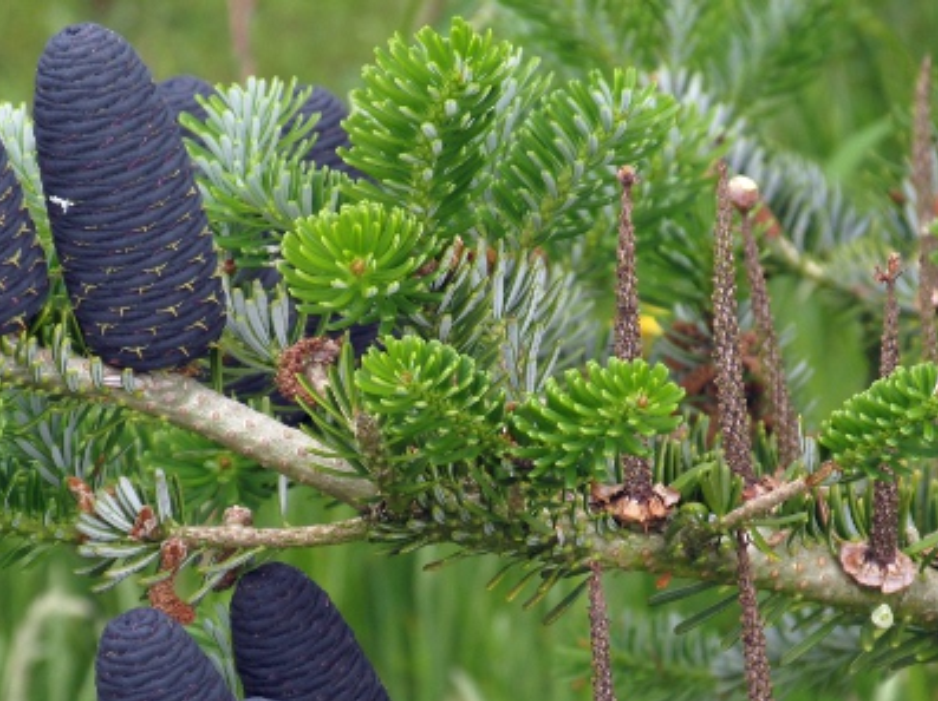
Confirm or deny: the dark purple seed cone located at (x=124, y=206) is wider than 4 cm.
no
At what distance from the camera does the dark purple seed cone located at (x=124, y=206) appear (centimetres)? Roughly is fine.
Its depth is about 42 cm.
Work out how long the dark purple seed cone located at (x=124, y=206) is. Report lengths in centimetres. Roughly is fine.
I'd put the dark purple seed cone located at (x=124, y=206) at 6 cm.
